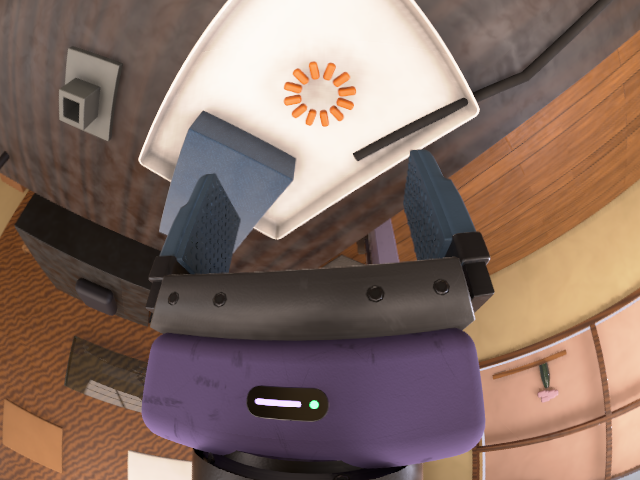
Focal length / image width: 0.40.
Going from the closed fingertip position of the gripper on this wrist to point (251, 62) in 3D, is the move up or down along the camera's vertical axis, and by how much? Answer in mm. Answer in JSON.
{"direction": "up", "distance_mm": 161}

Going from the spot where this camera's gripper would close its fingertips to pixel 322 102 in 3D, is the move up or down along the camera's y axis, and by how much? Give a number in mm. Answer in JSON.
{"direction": "up", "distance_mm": 129}

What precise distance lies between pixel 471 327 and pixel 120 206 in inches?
111.68

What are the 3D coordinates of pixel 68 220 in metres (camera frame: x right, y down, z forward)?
(-0.656, -0.051, 0.434)

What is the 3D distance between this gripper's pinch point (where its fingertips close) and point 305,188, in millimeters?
250

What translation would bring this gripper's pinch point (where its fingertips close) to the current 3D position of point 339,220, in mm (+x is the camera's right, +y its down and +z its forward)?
(37, -6, 310)

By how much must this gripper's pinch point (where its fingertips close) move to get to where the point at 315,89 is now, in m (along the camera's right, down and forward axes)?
(-0.002, -0.139, 0.120)

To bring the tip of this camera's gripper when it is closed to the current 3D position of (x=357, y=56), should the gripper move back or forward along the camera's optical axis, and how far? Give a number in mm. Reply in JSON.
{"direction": "forward", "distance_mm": 87}

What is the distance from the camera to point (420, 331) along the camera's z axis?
5.7 cm

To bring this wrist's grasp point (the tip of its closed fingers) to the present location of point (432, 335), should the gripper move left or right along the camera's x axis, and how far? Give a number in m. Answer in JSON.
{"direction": "right", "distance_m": 0.030}

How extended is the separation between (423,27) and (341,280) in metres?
0.27

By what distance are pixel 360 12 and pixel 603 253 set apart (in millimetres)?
2695

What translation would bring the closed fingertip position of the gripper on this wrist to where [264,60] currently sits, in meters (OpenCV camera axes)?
(-0.055, -0.161, 0.090)

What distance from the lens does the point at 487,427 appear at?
166.1cm

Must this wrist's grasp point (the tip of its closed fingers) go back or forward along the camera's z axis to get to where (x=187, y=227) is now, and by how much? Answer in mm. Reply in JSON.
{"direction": "back", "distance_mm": 30}

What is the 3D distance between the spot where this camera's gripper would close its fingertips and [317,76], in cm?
14.3

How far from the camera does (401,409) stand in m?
0.04

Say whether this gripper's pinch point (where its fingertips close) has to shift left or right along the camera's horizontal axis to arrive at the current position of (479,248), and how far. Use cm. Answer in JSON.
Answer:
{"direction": "right", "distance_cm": 5.4}

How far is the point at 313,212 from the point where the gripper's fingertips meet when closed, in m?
0.25

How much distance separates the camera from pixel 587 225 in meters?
1.43
